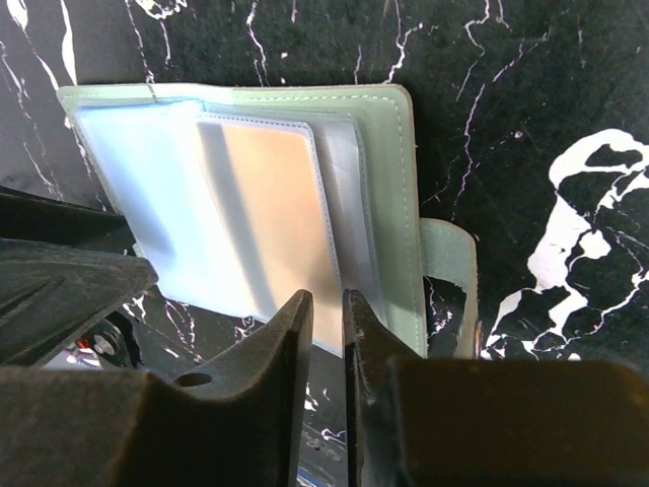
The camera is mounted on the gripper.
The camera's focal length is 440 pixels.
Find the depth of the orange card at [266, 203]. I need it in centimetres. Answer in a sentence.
The orange card at [266, 203] has a depth from the camera of 15.5 centimetres.
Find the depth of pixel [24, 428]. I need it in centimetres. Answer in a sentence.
Pixel [24, 428] has a depth from the camera of 3.2 centimetres.
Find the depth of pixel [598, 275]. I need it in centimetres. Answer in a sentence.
Pixel [598, 275] has a depth from the camera of 11.5 centimetres.
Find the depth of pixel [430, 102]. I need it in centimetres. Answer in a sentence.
Pixel [430, 102] has a depth from the camera of 11.4 centimetres.
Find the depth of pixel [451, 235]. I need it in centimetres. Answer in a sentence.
Pixel [451, 235] has a depth from the camera of 13.1 centimetres.
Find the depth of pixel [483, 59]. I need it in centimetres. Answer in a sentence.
Pixel [483, 59] has a depth from the camera of 10.2 centimetres.
